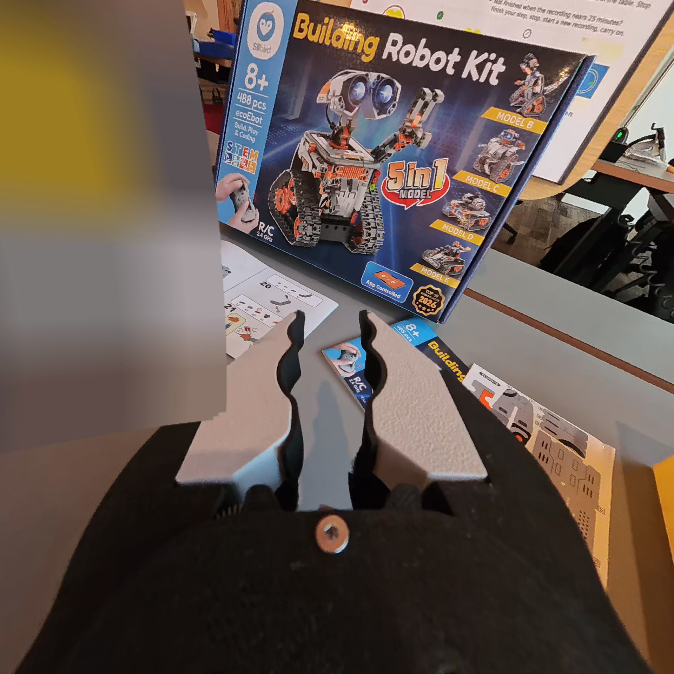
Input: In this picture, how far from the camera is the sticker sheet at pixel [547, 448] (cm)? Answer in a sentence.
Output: From the viewpoint of this photo, the sticker sheet at pixel [547, 448] is 23.5 centimeters away.
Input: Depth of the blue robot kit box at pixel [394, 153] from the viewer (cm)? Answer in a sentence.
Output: The image puts the blue robot kit box at pixel [394, 153] at a depth of 26.4 centimeters.
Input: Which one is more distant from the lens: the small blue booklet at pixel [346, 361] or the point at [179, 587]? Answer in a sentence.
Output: Of the small blue booklet at pixel [346, 361] and the point at [179, 587], the more distant from the viewpoint is the small blue booklet at pixel [346, 361].
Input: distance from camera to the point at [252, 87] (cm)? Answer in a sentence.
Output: The camera is separated from the point at [252, 87] by 30.1 centimeters.
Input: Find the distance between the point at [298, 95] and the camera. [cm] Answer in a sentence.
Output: The point at [298, 95] appears at a camera distance of 28.4 centimeters.
